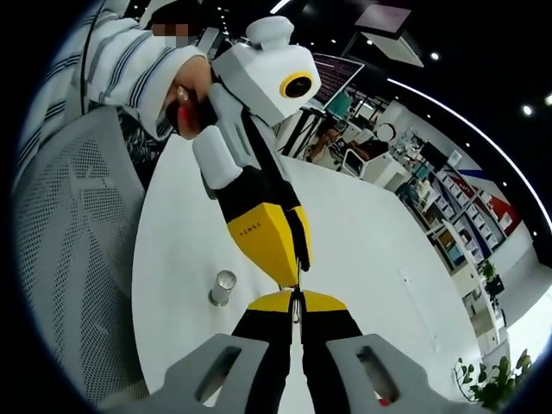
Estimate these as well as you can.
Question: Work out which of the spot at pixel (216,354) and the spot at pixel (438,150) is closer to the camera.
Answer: spot at pixel (216,354)

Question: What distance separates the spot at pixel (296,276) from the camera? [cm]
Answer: 9.7

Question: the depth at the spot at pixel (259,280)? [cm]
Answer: 24.1

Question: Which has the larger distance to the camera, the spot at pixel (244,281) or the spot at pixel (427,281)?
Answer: spot at pixel (427,281)

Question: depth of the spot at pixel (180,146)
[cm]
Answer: 36.5

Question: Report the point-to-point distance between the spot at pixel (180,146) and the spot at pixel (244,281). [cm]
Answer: 34.8

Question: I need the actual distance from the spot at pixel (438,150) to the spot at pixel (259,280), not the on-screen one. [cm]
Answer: 406.4

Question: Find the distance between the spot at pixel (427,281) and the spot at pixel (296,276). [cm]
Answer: 65.0

